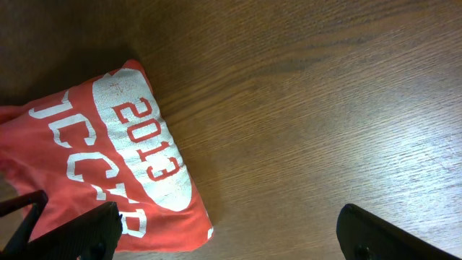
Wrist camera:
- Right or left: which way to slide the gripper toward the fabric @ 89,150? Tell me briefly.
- Hmm, left.
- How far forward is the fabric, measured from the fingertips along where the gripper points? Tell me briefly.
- 10.7 cm.
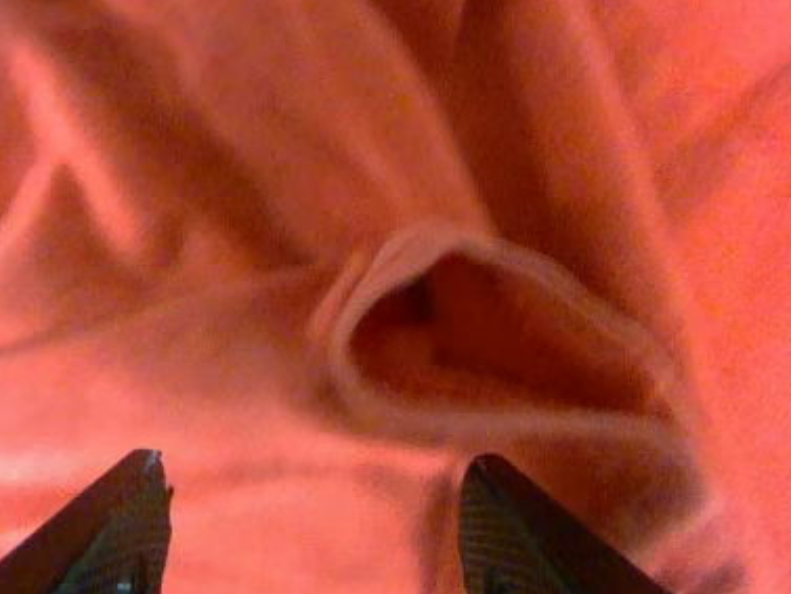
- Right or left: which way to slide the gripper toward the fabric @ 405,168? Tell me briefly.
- Hmm, right.
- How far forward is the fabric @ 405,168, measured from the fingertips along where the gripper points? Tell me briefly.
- 4.5 cm.
